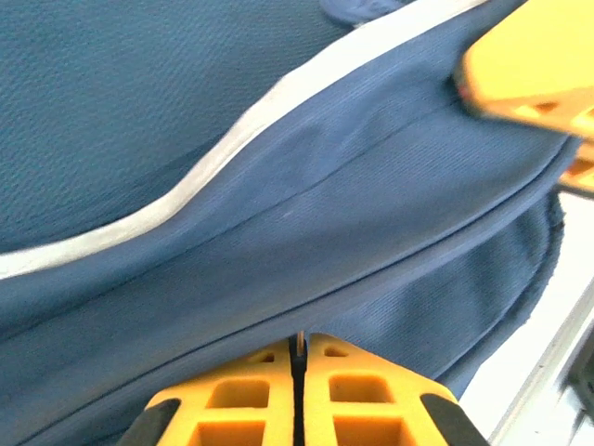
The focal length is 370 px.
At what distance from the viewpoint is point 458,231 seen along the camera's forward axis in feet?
0.287

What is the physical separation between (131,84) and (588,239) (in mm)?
499

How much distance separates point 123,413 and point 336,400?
4.4 centimetres

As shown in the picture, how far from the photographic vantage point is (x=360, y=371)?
0.072 meters

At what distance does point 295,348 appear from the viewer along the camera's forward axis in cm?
8.3

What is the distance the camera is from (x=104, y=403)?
7.3 centimetres

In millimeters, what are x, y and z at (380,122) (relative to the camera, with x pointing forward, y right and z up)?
(95, 23, 26)

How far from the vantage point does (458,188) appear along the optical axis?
3.62 inches

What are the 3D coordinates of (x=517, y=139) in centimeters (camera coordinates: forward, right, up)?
(8.9, 5.5, 2.1)

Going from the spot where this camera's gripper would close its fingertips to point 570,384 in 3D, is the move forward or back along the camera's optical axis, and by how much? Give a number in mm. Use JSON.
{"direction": "forward", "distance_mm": 237}

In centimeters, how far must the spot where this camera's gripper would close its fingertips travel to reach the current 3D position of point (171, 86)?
8.4

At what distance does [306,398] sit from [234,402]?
0.018 meters

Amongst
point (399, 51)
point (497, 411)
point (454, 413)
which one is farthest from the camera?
point (497, 411)

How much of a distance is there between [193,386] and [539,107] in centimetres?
9.0

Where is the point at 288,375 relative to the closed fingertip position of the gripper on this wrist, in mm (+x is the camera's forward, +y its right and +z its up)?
(-22, -3, 5)

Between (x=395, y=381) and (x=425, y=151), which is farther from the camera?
(x=425, y=151)

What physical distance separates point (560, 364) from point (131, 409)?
0.389m

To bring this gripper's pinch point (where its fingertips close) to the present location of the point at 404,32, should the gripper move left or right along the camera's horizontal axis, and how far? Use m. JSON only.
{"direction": "right", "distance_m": 0.024}

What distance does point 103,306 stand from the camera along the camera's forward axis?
89 mm

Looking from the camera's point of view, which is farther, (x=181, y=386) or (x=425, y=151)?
(x=425, y=151)

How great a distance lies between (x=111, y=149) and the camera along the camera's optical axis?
0.329 ft

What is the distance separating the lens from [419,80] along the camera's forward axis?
0.088 m

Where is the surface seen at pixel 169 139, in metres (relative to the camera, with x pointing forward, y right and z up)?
(0.104, -0.035, 0.024)

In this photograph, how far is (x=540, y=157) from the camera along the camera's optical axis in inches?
3.47

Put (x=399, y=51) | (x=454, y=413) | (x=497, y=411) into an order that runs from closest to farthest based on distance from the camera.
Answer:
(x=454, y=413) → (x=399, y=51) → (x=497, y=411)

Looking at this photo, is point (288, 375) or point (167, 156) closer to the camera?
point (288, 375)

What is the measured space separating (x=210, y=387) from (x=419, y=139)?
0.252ft
